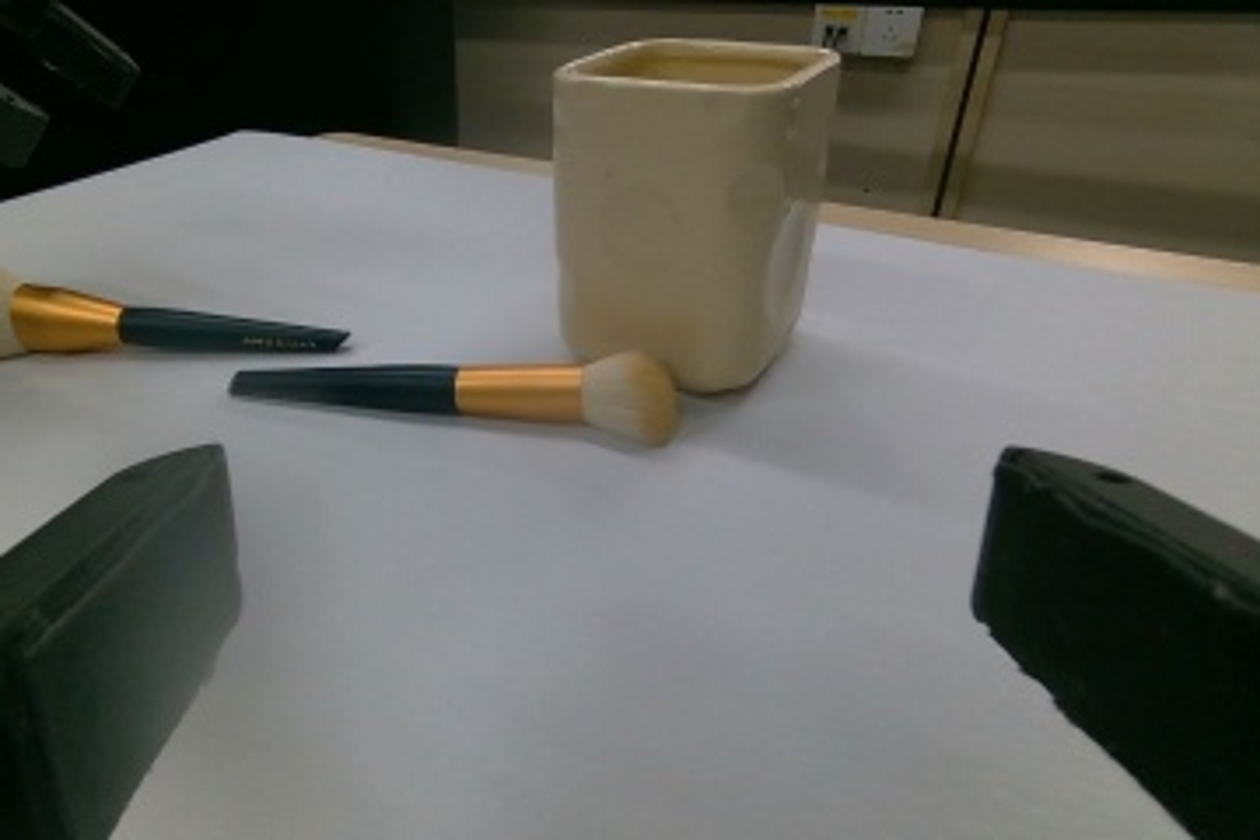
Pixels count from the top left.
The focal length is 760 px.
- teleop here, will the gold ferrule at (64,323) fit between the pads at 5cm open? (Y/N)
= Y
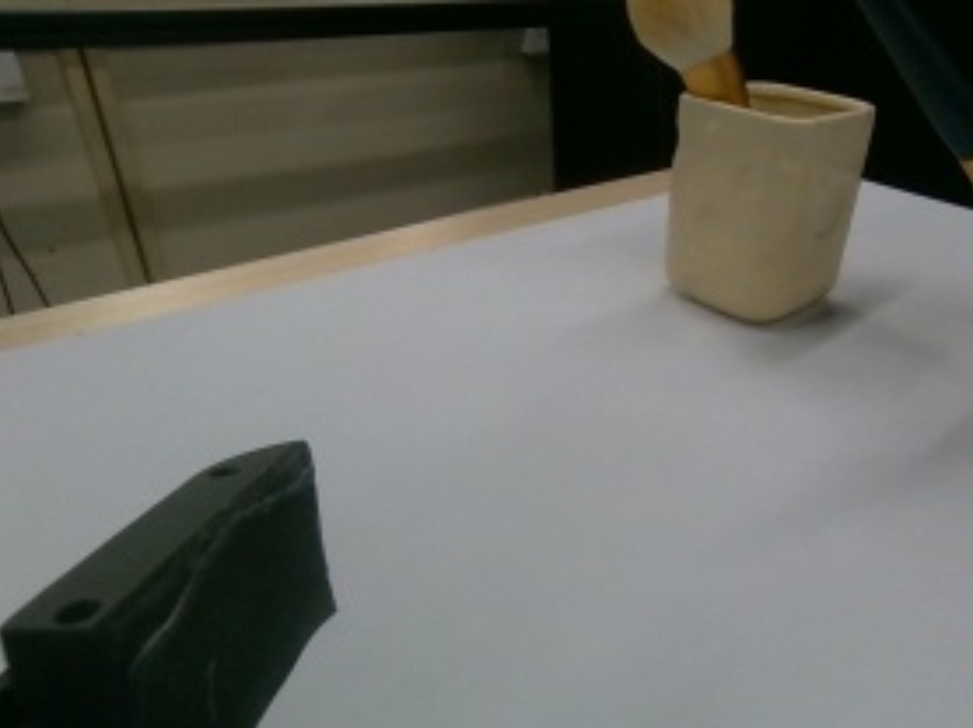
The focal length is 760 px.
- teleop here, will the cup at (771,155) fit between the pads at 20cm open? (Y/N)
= Y
